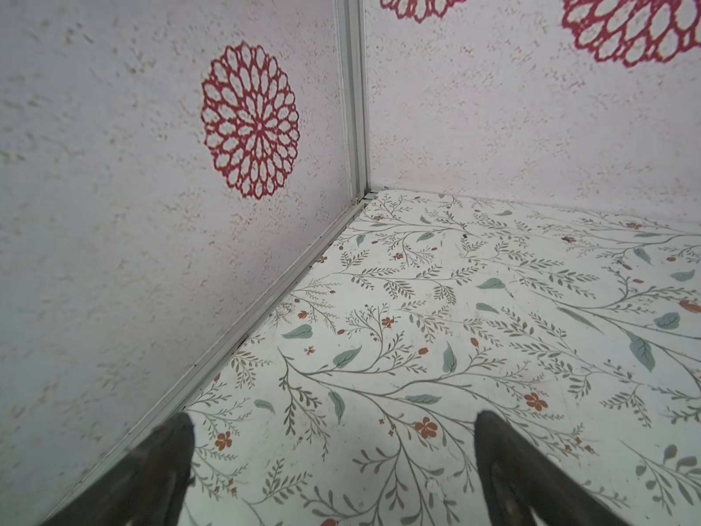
Can you tell how far point (111, 63) is from the camera, in m?
=> 0.226
Can you tell how far point (117, 395) is from the camera, in m?
=> 0.284
Can you tell how far point (128, 317) is from the camera, in m?
=> 0.279
Can you tell how far point (635, 323) is from the camera, in m?
=> 0.292
Can you tell how far point (440, 31) is from the camera, in m?
=> 0.451
Can you tell how far point (537, 35) is from the camera, in m?
=> 0.407
